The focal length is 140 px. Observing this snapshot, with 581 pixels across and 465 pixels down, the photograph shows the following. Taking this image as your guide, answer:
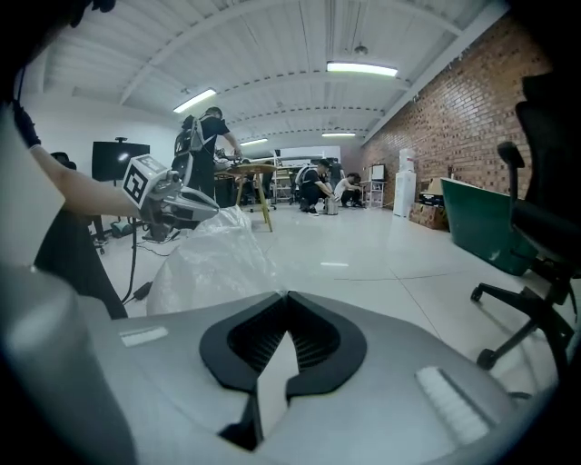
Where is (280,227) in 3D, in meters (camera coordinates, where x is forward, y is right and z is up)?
(1.702, -0.116, 0.004)

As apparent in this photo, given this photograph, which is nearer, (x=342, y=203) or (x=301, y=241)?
(x=301, y=241)

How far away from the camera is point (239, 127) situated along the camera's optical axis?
4.181 meters

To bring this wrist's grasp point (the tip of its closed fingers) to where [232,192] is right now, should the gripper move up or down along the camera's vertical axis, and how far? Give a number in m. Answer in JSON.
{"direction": "up", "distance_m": 0.879}

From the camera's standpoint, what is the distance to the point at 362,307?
458mm

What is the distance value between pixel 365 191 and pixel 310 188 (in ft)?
8.605

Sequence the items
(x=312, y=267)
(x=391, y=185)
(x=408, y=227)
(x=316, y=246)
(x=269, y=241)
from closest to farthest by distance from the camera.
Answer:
(x=312, y=267)
(x=316, y=246)
(x=269, y=241)
(x=408, y=227)
(x=391, y=185)

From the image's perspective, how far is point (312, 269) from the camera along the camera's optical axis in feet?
2.491

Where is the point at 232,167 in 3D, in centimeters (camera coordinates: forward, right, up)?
(123.4, -55.6, 59.4)

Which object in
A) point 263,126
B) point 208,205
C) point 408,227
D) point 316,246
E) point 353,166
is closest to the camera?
point 208,205

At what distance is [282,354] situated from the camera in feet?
1.035

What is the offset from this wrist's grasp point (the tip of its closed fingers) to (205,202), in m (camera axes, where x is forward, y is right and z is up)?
(0.149, -0.166, 0.104)

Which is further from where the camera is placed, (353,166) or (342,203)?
(353,166)

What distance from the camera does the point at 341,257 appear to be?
2.877 ft

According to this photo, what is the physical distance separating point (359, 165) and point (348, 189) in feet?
7.713

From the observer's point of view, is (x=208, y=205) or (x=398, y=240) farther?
(x=398, y=240)

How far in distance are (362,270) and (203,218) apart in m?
0.791

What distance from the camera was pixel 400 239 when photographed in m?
1.124

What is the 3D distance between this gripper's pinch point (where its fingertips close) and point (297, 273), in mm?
647

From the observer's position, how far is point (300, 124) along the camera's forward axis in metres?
4.252

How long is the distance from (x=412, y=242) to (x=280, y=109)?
14.852ft

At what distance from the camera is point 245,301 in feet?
0.291

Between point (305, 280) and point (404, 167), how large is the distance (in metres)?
2.840

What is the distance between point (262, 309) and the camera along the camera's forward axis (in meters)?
0.081

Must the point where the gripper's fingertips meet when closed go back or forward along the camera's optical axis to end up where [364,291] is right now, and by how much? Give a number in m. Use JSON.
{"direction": "forward", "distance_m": 0.440}

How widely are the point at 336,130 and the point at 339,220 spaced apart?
4478mm

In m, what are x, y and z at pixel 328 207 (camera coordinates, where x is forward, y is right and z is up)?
(2.523, 0.734, 0.384)
